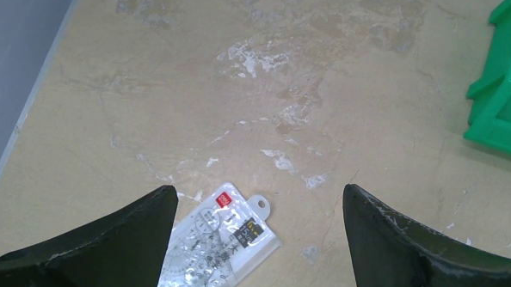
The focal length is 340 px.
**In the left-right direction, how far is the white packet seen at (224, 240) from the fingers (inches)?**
My estimate is 1.7 in to the left.

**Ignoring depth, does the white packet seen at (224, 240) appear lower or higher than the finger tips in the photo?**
In the photo, the white packet seen at (224, 240) appears lower than the finger tips.

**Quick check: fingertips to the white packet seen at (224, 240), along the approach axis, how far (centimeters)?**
Something like 6.2 cm.

